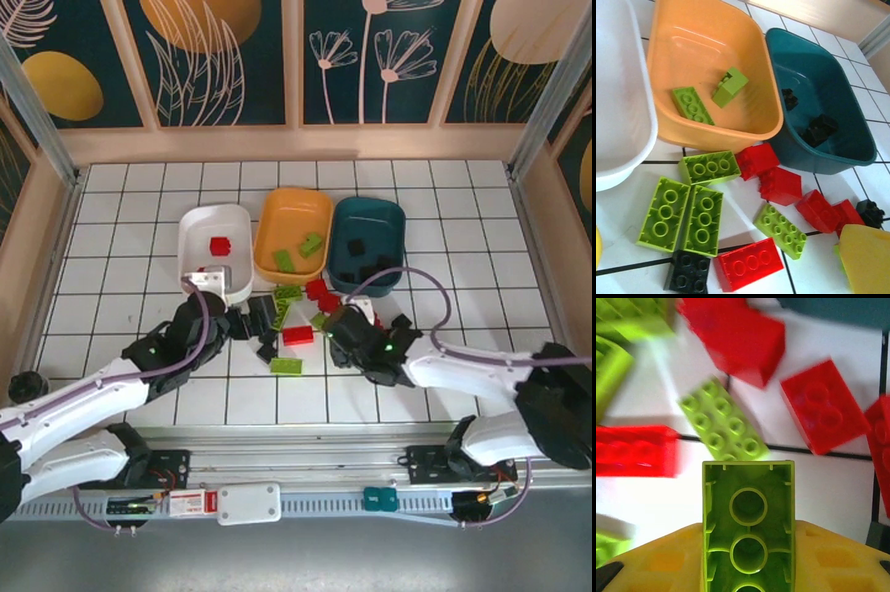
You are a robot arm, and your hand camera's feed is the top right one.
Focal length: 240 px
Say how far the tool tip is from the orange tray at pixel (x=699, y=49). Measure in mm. I'd put it at 351 millimetres.
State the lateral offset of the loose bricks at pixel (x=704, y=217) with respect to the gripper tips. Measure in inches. Looks like 0.5 inches to the left.
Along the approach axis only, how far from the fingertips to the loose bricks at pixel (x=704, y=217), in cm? Approximately 11.5 centimetres.
